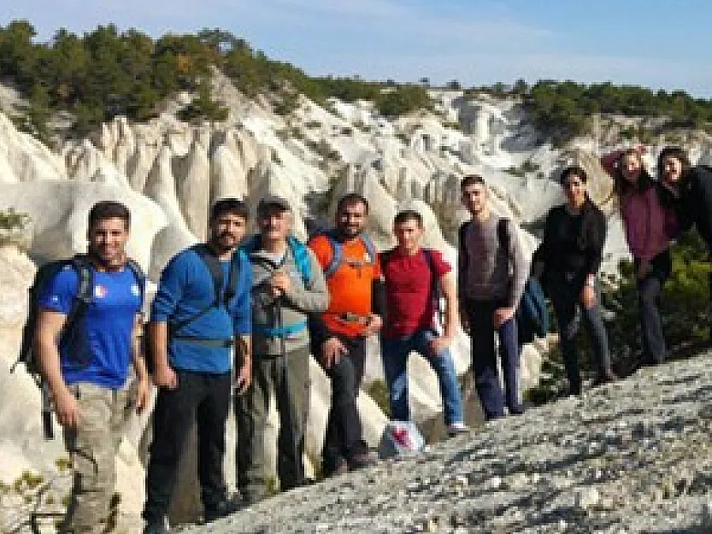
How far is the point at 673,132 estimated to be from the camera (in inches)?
2076

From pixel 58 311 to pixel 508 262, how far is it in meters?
3.62

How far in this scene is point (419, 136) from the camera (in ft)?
182

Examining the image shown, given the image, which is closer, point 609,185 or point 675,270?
point 675,270

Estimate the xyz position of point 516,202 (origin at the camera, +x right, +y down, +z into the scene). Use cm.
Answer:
(664, -265, 4116)

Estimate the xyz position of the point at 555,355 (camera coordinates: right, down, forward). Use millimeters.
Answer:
(4312, 1907, 21521)

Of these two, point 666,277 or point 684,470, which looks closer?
point 684,470

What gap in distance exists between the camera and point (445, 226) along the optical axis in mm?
36393

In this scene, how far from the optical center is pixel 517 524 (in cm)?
416

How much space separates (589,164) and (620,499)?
40.6 m

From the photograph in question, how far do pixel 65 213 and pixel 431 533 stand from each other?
19.4 meters

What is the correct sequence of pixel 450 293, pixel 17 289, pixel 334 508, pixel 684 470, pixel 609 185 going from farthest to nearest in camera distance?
pixel 609 185 > pixel 17 289 > pixel 450 293 > pixel 334 508 > pixel 684 470

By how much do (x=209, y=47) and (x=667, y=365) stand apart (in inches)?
1865

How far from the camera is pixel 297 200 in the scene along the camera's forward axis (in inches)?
1357

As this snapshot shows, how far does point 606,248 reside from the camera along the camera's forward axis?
1473 inches

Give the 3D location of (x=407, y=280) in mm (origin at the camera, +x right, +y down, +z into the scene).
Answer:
(401, 107, 7814)

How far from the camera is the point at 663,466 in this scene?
4390 mm

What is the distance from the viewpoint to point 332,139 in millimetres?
48218

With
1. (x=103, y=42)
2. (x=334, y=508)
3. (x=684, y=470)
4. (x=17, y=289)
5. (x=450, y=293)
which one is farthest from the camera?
(x=103, y=42)

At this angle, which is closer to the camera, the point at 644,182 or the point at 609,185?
the point at 644,182

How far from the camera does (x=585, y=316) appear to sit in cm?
824

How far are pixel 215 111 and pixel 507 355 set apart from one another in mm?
39971

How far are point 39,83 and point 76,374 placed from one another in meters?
42.3
